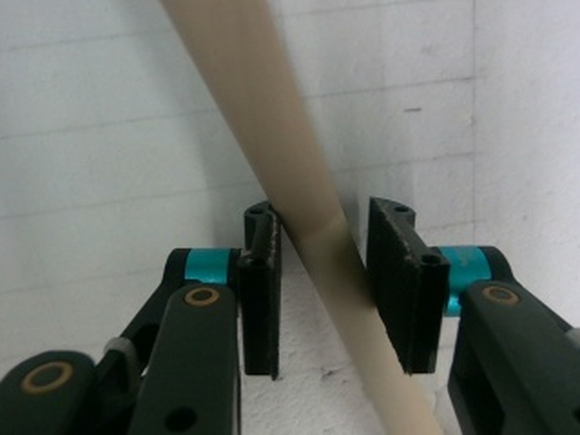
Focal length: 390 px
Measured from the camera, the spot at (140, 249) is 101 millimeters away.
From the look of it, the spot at (417, 327) is 69 millimeters from the camera.
From the viewpoint of this photo, the spot at (222, 193) is 99 millimeters away.
The camera is separated from the spot at (87, 205) by 97 millimeters.
The spot at (272, 29) and the spot at (448, 345) differ in depth, and the closer of them is the spot at (272, 29).
As the crow flies, the spot at (140, 249) to the spot at (87, 205) is 17 millimeters.
From the look of it, the spot at (376, 78) is 96 millimeters from the camera.
